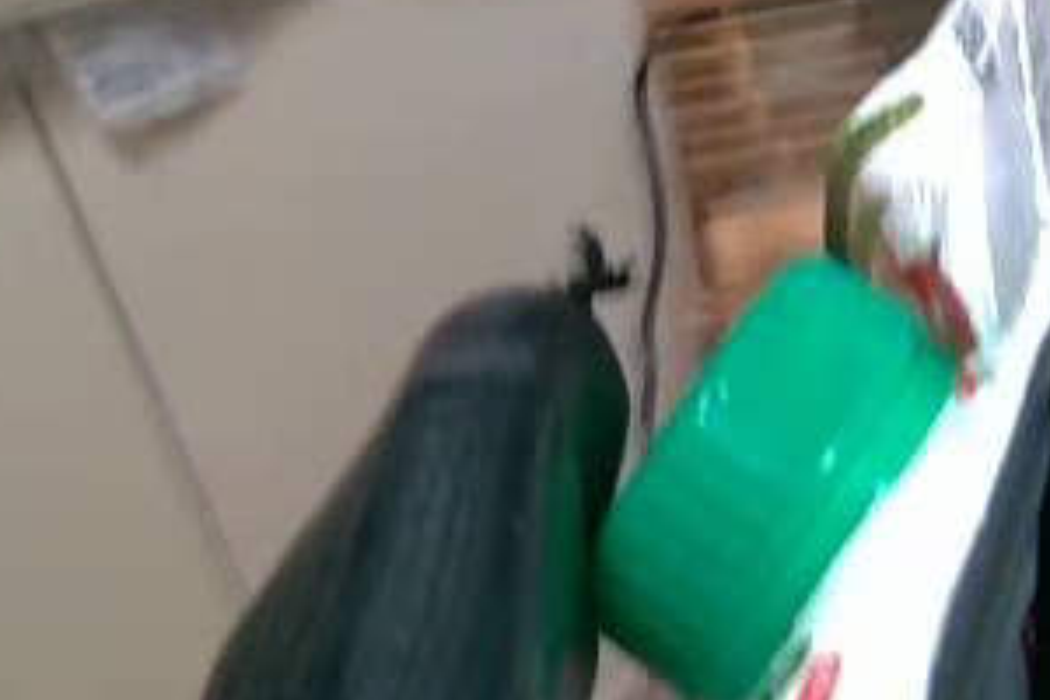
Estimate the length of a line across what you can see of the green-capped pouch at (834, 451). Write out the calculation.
Physical size ≈ 2.0 cm
Edges: (682, 435), (1044, 473)
Size in the image = √((1044 − 682)² + (473 − 435)²) = 364 px
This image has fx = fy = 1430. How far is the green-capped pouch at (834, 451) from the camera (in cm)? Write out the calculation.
Distance from the camera = focal length × physical size ÷ size in the image = 1430 × 2.0 ÷ 364 = 7.9 cm
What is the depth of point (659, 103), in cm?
65.6
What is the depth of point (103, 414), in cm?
76.2
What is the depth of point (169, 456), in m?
0.783
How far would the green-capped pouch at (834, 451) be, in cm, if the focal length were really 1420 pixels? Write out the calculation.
Distance from the camera = focal length × physical size ÷ size in the image = 1420 × 2.0 ÷ 364 = 7.8 cm
